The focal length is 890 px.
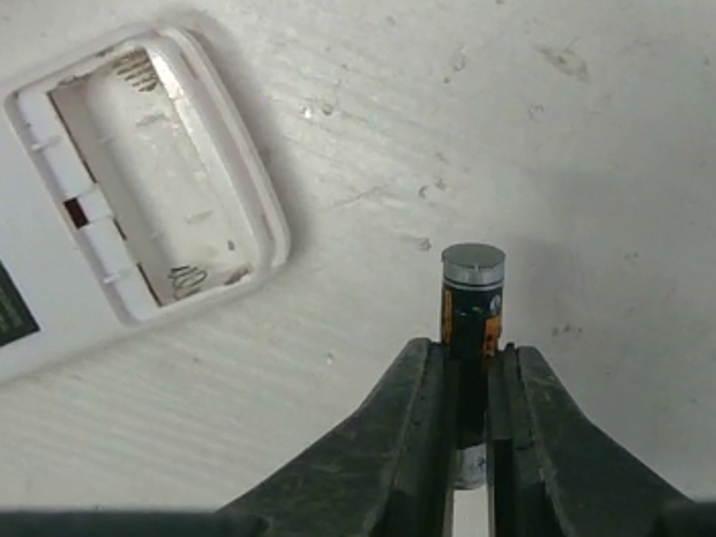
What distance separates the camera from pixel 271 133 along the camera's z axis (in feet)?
0.585

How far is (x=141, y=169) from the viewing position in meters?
0.184

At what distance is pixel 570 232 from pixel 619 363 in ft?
0.098

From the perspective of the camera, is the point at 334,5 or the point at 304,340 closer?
the point at 334,5

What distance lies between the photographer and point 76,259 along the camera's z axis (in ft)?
0.578

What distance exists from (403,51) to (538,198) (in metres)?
0.038

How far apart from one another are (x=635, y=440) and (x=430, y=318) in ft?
0.168

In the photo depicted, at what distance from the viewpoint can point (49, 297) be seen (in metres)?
0.181

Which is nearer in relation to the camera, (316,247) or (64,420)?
(316,247)

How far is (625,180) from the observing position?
0.542 ft

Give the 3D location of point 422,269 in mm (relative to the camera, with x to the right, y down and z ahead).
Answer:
(14, 0, 181)

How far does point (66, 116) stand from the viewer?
0.173 metres

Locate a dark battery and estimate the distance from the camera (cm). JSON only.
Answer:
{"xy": [474, 295], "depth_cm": 13.6}

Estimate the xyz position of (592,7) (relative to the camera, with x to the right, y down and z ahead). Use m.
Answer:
(0.043, -0.048, 0.156)

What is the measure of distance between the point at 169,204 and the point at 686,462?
0.121 meters

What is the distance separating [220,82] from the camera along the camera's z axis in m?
0.177

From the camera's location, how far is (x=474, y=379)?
0.460 feet

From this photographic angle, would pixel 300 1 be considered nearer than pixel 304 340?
Yes
